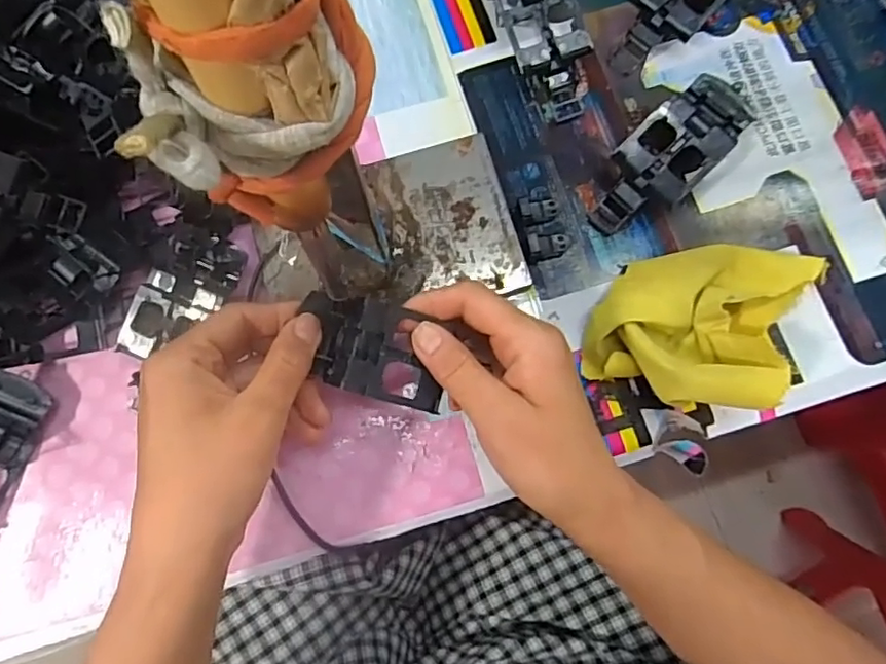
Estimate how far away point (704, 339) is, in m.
0.301
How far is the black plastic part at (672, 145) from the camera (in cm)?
36.3
